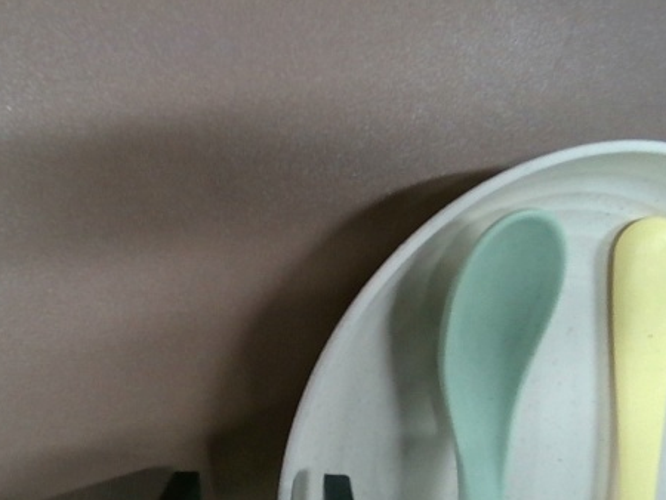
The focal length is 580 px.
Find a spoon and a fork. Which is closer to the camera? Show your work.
Spoon: at (495, 349), depth ≈ 16.5 cm
Fork: at (641, 379), depth ≈ 18.9 cm
Depths: 16.5 < 18.9
Answer: spoon
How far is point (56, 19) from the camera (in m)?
0.13
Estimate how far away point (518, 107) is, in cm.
16.6
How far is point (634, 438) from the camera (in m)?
0.19
